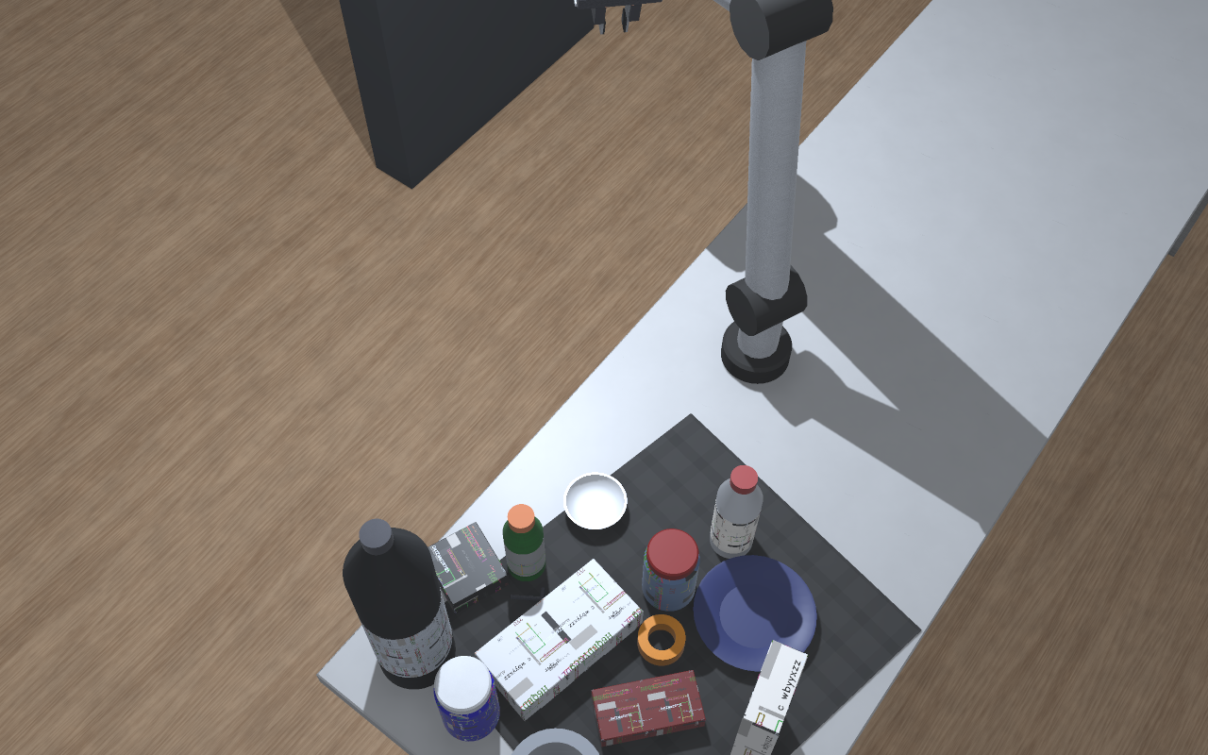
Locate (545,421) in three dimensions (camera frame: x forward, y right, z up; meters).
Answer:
(2.334, -0.115, -0.085)

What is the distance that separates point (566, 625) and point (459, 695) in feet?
0.54

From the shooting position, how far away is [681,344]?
1.61 m

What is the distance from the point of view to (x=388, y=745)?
6.531 feet

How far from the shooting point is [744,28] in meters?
1.19

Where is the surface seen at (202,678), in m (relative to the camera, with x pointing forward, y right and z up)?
(2.051, -0.687, -0.514)

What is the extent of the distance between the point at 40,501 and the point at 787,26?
173.0 centimetres

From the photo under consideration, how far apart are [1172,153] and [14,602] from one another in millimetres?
2063

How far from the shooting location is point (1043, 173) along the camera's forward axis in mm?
1786

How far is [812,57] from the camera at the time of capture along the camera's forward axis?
114.10 inches

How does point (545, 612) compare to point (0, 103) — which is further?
point (0, 103)

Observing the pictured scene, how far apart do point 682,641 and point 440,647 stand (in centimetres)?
27.5

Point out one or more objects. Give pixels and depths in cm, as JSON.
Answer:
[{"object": "jar", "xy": [670, 569], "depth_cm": 132.2}]

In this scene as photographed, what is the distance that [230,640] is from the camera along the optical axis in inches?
82.22

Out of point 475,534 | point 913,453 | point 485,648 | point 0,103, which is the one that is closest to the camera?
point 485,648

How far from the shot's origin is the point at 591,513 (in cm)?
146.8

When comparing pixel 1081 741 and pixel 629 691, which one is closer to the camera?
pixel 629 691

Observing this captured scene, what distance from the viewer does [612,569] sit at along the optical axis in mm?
1432
